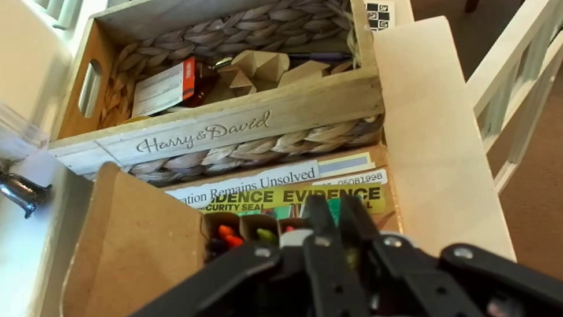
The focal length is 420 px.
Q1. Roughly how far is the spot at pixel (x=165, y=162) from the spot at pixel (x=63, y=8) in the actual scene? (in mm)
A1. Somewhere around 304 mm.

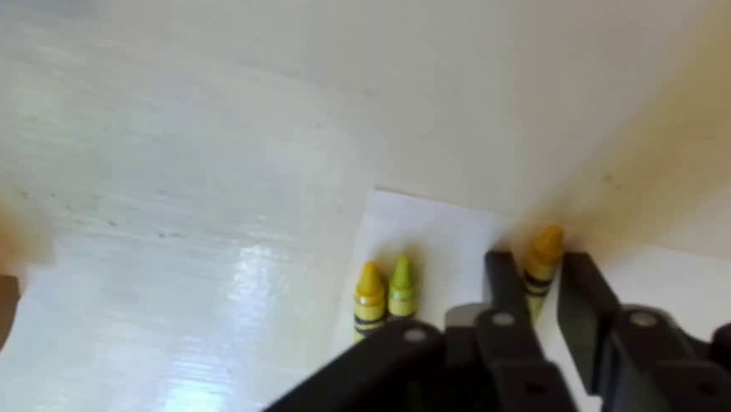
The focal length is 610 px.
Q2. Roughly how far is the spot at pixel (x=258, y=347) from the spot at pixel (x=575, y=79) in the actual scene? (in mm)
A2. Somewhere around 122 mm.

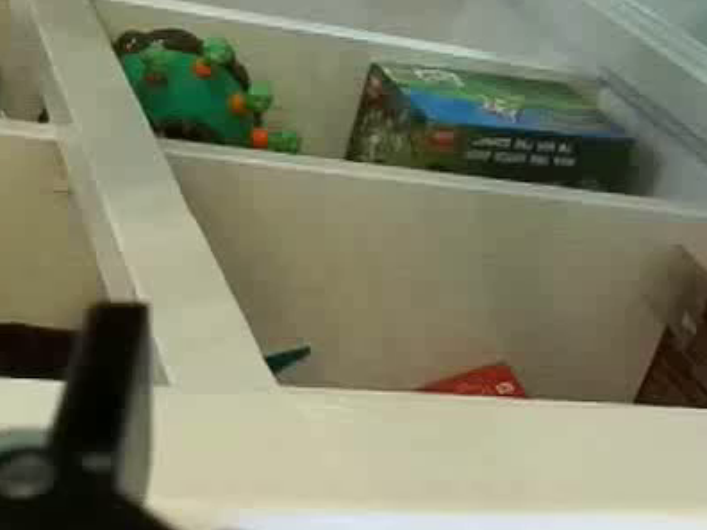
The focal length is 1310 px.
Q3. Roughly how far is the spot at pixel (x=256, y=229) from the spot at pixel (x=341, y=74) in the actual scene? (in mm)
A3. Somewhere around 307 mm.

